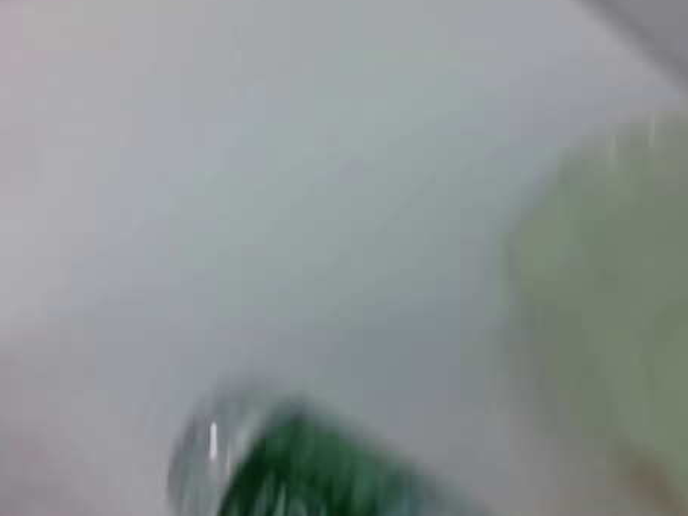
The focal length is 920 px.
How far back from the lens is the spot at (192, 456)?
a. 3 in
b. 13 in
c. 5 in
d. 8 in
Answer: b. 13 in
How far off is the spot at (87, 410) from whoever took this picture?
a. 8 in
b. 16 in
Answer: b. 16 in
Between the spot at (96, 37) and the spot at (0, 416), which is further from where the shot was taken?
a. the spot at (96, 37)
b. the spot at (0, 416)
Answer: a. the spot at (96, 37)
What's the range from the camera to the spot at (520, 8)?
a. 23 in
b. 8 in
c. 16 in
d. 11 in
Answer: a. 23 in
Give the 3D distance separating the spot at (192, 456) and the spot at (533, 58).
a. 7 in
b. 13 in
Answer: b. 13 in
